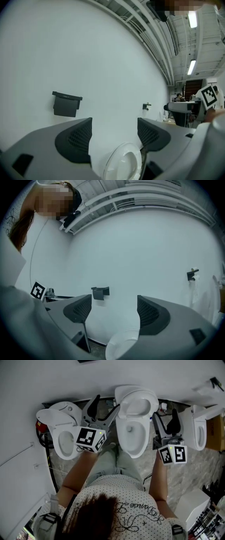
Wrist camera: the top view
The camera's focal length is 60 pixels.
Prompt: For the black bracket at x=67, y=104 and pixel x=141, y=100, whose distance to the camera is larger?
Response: pixel x=141, y=100

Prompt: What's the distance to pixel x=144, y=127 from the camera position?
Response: about 6.7 cm

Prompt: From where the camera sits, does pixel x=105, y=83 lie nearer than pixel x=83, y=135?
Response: no

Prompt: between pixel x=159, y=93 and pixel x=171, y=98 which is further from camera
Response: pixel x=171, y=98

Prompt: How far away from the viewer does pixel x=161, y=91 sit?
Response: about 193.1 cm

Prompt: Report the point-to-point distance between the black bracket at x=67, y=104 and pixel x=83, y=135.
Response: about 31.8 cm

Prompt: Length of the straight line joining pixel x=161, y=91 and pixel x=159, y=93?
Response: about 32.7 cm

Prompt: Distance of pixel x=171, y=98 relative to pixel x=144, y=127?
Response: about 627.2 cm

